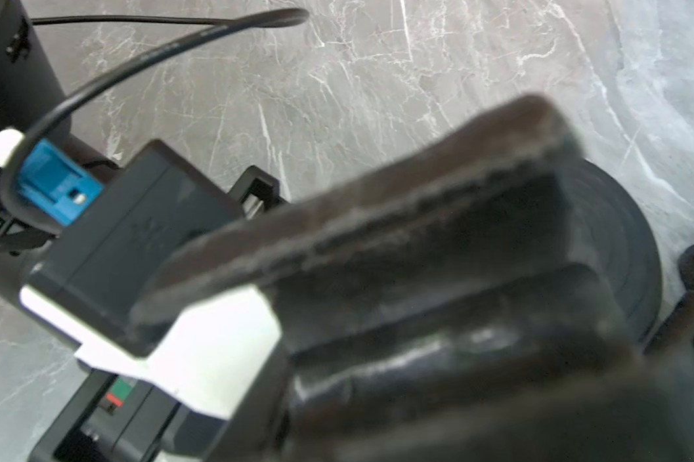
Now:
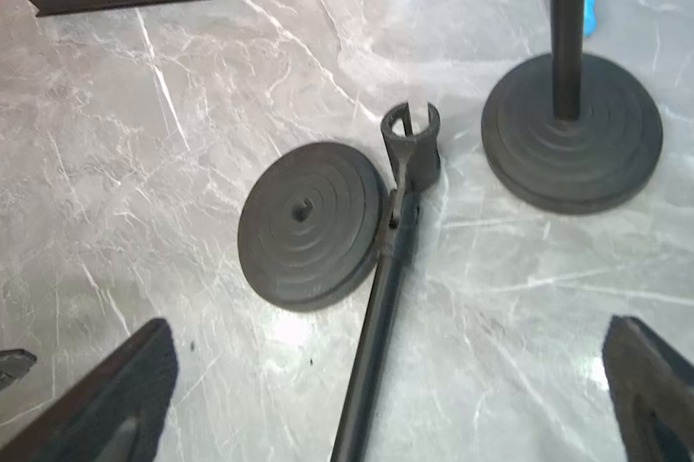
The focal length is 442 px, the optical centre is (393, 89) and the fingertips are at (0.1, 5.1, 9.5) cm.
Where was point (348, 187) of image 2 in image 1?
[628, 245]
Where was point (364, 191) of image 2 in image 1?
[647, 264]
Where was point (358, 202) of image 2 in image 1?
[638, 272]
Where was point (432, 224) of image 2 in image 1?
out of view
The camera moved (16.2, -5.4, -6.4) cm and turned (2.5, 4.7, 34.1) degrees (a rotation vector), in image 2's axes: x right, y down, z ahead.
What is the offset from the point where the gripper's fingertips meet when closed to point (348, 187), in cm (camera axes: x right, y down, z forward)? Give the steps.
Match in image 1: (628, 245)
Lens distortion: small
Corrected for the turn = (628, 245) rotated by (-2.5, -4.7, -34.1) degrees = (637, 115)
Shift in x = 637 - 348 = 289 px
Pixels from centre = 637 - 393 = 244 px
Depth = (focal length * move right - pixels from centre * move ahead) / shift = (442 * 16.2 - 244 * (-6.4)) / 289 = (7160.4 - (-1561.6)) / 289 = 8722 / 289 = 30.2 cm
Right of the camera: about -3.0 cm
Down from the camera: about 6.2 cm
From the fingertips = (right, down, depth) - fingertips = (-3.0, 6.2, 30.2) - (0.1, 5.1, 9.5) = (-3.1, 1.1, 20.7) cm
If I closed now, would that point be between the fingertips? no
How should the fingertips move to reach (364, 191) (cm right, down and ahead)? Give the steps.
Match in image 1: (647, 264)
Lens distortion: small
Corrected for the turn = (647, 264) rotated by (-2.5, -4.7, -34.1) degrees = (661, 119)
Shift in x = 661 - 364 = 297 px
Pixels from centre = 661 - 393 = 268 px
Depth = (focal length * move right - pixels from centre * move ahead) / shift = (442 * 16.2 - 268 * (-6.4)) / 297 = (7160.4 - (-1715.2)) / 297 = 8875.6 / 297 = 29.9 cm
Right of the camera: about -1.9 cm
Down from the camera: about 6.4 cm
From the fingertips = (right, down, depth) - fingertips = (-1.9, 6.4, 29.9) - (0.1, 5.1, 9.5) = (-2.0, 1.3, 20.4) cm
If I closed now, would that point be between the fingertips? no
